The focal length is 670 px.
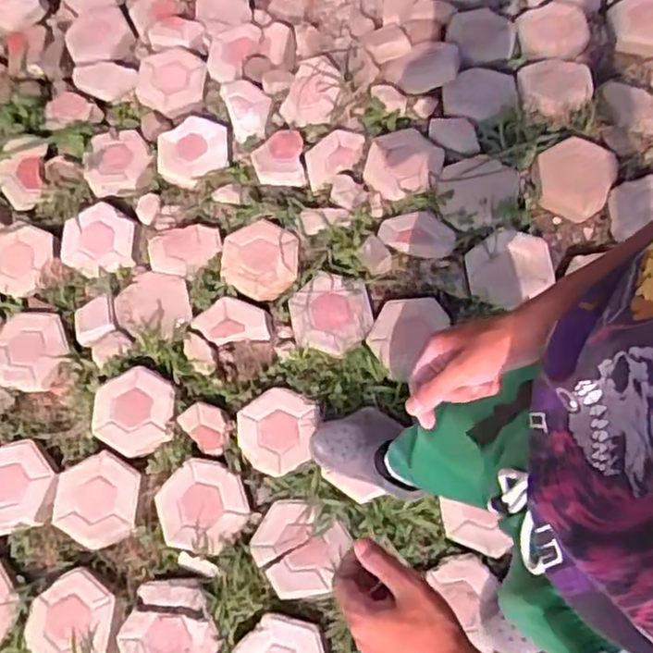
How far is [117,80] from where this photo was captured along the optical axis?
6.616ft

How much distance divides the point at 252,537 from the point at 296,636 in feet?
0.736

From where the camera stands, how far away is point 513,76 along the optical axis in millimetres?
1908

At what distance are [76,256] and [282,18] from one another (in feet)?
3.127

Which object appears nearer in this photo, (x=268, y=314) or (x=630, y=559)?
(x=630, y=559)

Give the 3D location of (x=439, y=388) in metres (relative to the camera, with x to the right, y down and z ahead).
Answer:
(0.098, 0.053, 0.582)

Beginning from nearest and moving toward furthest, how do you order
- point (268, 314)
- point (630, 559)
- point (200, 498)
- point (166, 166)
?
point (630, 559)
point (200, 498)
point (268, 314)
point (166, 166)

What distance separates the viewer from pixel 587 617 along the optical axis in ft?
1.377

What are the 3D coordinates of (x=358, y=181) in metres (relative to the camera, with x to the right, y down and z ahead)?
(0.086, -0.390, 1.812)

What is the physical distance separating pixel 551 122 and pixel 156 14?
123.3cm

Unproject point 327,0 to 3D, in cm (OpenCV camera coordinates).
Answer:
(0.4, -100.5, 207.3)

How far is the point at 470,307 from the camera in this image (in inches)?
64.89

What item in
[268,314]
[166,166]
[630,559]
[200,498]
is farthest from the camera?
[166,166]

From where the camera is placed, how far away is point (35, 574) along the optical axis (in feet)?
4.963

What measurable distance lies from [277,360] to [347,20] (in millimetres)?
1071

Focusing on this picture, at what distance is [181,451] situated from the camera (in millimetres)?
1584

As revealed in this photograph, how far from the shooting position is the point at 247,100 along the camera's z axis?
194.2 cm

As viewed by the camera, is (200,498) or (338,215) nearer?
(200,498)

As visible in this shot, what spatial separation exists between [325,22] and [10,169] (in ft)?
3.305

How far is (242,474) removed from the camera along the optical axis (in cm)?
155.8

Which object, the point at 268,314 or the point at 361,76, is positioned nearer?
the point at 268,314

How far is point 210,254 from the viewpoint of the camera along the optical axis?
1769mm

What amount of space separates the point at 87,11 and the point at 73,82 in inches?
9.99
